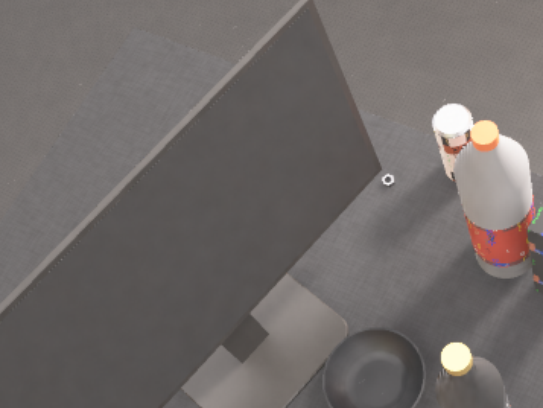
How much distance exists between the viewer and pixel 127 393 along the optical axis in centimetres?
111.7

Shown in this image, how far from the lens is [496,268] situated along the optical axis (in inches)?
48.21

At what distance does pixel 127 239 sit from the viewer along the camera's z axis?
0.963m

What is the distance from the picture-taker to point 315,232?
122.1 cm

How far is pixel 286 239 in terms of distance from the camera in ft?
3.872

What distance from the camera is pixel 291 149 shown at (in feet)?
3.539

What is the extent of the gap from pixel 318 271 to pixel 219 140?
0.412 meters

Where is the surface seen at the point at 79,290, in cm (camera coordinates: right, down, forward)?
(-18.7, 8.6, 95.5)

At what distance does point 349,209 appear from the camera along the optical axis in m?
1.371

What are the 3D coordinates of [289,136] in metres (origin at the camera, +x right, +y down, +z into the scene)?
(0.021, -0.075, 1.062)

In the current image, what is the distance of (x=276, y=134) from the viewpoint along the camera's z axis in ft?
3.419

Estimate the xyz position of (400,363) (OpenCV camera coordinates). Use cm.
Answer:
(17.2, 21.2, 123.4)

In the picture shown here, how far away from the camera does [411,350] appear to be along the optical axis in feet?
3.995
